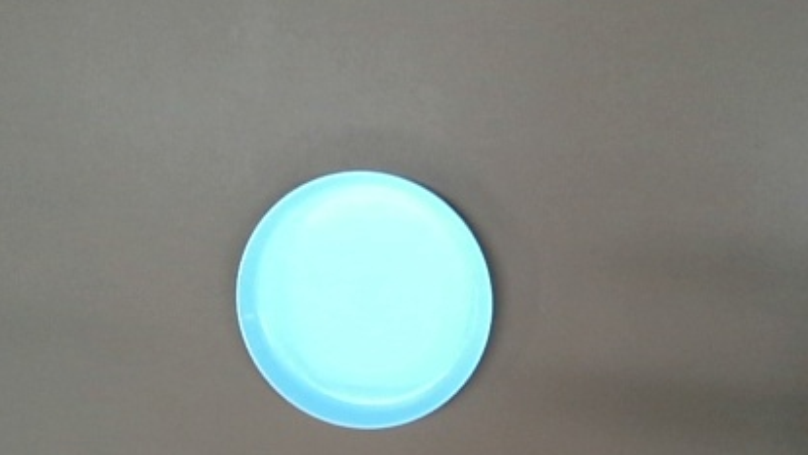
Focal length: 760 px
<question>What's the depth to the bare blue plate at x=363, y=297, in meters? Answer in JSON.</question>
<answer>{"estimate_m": 0.553}</answer>
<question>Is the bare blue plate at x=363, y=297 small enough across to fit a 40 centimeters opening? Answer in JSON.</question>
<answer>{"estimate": true}</answer>
